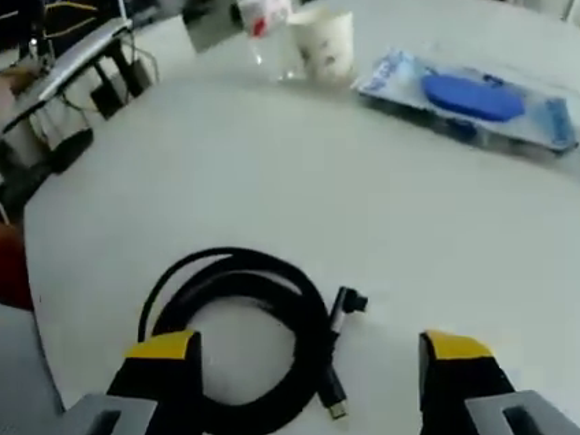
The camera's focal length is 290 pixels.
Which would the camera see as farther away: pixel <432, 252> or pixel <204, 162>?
Pixel <204, 162>

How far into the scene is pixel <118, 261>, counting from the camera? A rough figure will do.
Roughly 0.21 m

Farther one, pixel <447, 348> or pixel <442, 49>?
Pixel <442, 49>

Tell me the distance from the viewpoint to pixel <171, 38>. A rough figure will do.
Roughly 1.54 m

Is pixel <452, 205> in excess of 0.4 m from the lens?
No

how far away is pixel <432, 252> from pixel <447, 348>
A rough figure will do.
Roughly 0.08 m

